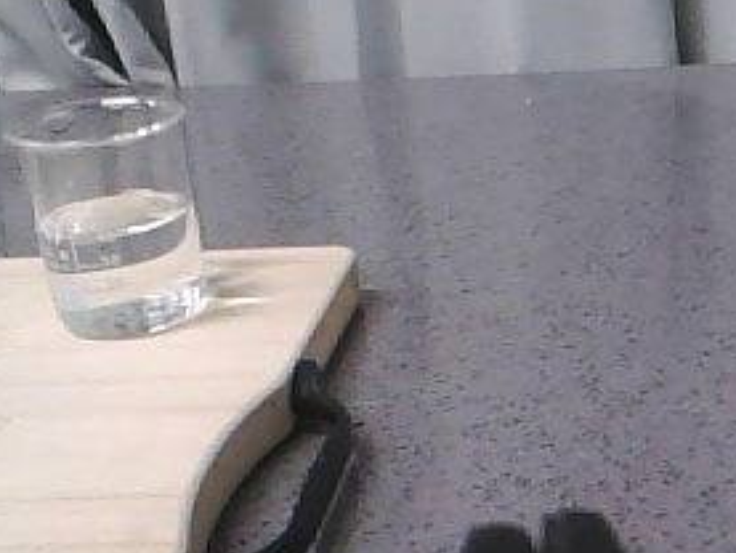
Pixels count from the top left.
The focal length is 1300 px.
Question: Find the depth of the spot at 62,341. [centimetres] Roughly is fine. Digits only.
Answer: 39

Question: Depth to the spot at 195,349, please. [centimetres] Roughly is fine. Digits only.
Answer: 38

Question: Is the spot at 195,413 more than 70 cm from where the picture was taken? True or false?
Answer: False.

Question: distance camera the spot at 729,320
[centimetres] Roughly is fine. Digits only.
Answer: 39

Question: From the camera's point of view, is the spot at 94,150 more than 22 cm away? True or false?
Answer: True.

Question: Report the depth value at the spot at 89,195. [centimetres] Roughly is fine. Digits only.
Answer: 38

Question: How far does the spot at 62,341 sit from the spot at 729,320 (centimetres)? Roughly is fine. Digits only.
Answer: 20

